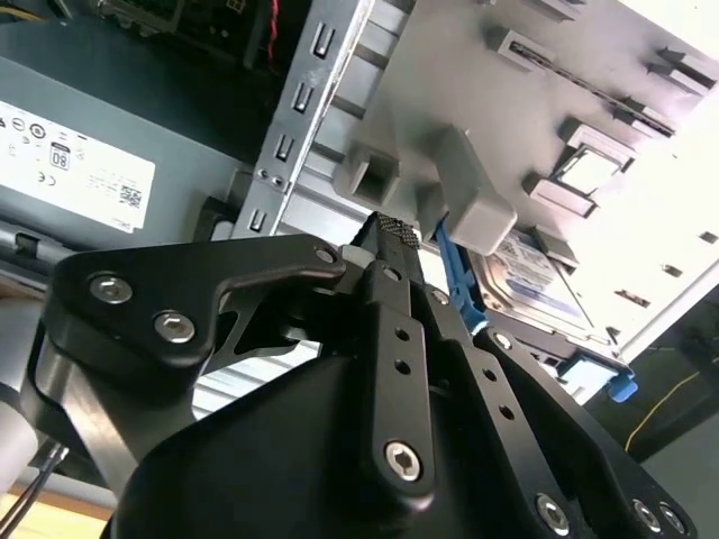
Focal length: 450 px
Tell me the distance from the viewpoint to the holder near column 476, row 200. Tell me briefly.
Measured from the camera, the holder near column 476, row 200 is 22.2 cm away.
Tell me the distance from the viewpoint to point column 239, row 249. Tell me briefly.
Measured from the camera, point column 239, row 249 is 9.8 cm away.
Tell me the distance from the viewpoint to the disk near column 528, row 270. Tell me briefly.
Measured from the camera, the disk near column 528, row 270 is 31.1 cm away.
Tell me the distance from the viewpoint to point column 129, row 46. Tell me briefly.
Measured from the camera, point column 129, row 46 is 25.4 cm away.
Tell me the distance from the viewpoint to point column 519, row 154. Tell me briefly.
Measured from the camera, point column 519, row 154 is 34.6 cm away.
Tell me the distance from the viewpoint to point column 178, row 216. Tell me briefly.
Measured from the camera, point column 178, row 216 is 21.8 cm away.
